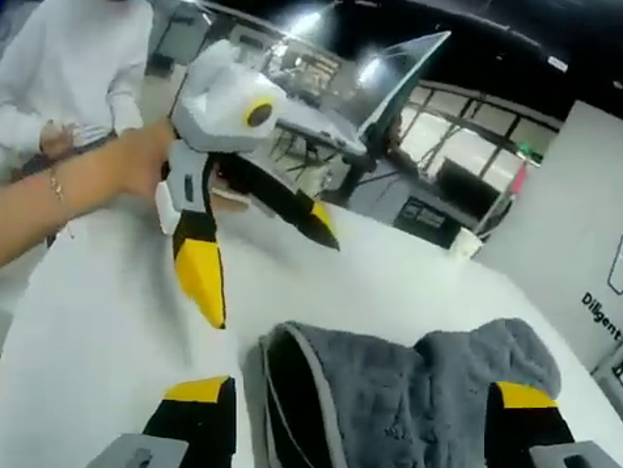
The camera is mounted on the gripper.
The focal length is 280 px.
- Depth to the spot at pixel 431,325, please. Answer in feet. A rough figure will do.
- The range from the camera to the spot at pixel 431,325 is 1 foot.
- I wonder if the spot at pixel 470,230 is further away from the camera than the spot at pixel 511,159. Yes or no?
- no
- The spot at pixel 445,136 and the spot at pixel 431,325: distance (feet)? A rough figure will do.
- The spot at pixel 445,136 and the spot at pixel 431,325 sit about 14 feet from each other.
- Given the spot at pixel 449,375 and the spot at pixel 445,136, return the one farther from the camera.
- Comparing the spot at pixel 449,375 with the spot at pixel 445,136, the object at greater depth is the spot at pixel 445,136.
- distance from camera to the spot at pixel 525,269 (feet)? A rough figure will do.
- In camera coordinates, the spot at pixel 525,269 has a depth of 6 feet.
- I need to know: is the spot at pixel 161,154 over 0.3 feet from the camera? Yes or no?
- yes
